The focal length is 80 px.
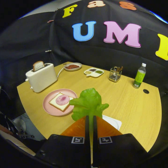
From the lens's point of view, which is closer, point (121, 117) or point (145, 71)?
point (121, 117)

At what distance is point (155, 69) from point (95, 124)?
749 mm

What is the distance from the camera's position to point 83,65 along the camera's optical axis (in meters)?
0.856

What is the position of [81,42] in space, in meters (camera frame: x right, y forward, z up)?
(-0.037, 0.754, 0.546)

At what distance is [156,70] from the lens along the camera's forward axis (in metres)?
0.446

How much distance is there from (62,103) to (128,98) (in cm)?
37.1

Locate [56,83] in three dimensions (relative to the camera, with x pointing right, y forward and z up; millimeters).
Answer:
(-221, 578, 5)

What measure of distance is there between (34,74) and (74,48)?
66.3 centimetres

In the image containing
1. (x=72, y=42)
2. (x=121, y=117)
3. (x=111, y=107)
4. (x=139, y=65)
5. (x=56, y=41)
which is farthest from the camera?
(x=56, y=41)

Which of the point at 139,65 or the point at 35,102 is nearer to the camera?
the point at 35,102

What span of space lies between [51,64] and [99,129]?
560mm

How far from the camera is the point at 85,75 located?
25.71 inches

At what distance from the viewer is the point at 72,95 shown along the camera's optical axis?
16.72 inches

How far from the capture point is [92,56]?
79.7 cm

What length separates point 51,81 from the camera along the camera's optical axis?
548 millimetres

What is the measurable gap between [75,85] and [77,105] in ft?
1.294

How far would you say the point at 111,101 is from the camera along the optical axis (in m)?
0.386

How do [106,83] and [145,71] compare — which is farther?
[106,83]

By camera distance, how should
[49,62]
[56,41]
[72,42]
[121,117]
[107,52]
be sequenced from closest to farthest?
[121,117] → [107,52] → [72,42] → [56,41] → [49,62]

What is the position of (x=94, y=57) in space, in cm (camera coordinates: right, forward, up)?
(10.5, 79.1, 33.9)

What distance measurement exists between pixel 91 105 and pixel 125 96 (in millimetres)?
348

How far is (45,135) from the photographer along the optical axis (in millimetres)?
228

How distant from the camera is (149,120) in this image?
0.228 metres
